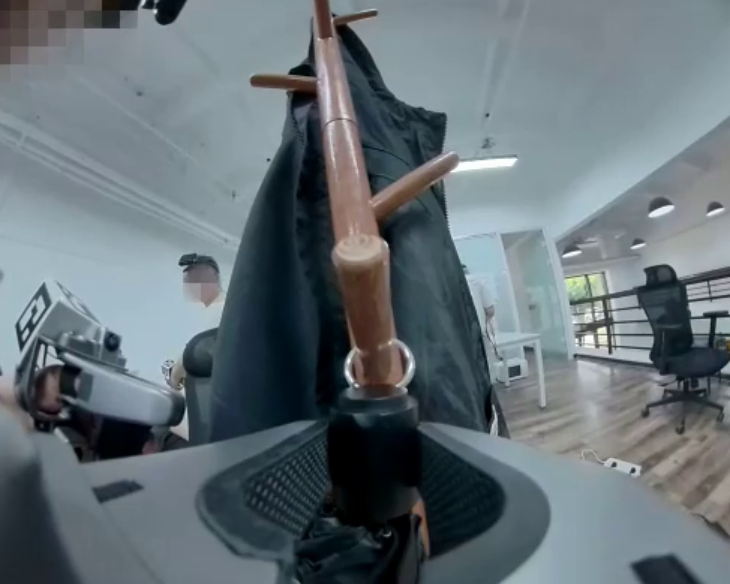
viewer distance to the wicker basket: not in this picture
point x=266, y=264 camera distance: 23 centimeters
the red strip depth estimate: no red strip in view
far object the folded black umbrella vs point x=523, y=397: point x=523, y=397
